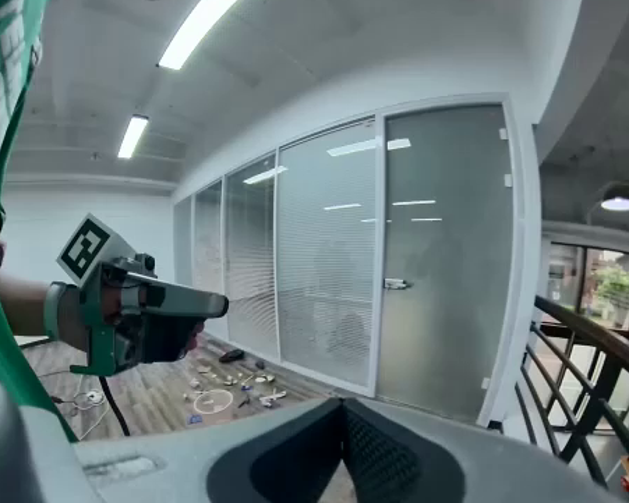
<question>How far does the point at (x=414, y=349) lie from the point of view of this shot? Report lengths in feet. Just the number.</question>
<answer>4.3</answer>
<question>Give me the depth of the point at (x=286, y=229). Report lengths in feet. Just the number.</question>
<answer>6.7</answer>
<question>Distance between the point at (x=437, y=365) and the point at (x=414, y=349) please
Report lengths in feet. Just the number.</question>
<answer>0.7</answer>
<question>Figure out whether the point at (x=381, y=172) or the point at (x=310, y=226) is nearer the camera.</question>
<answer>point at (x=381, y=172)</answer>
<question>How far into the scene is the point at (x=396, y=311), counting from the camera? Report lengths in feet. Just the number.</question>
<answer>4.7</answer>
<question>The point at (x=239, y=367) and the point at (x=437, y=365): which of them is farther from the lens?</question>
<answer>point at (x=239, y=367)</answer>
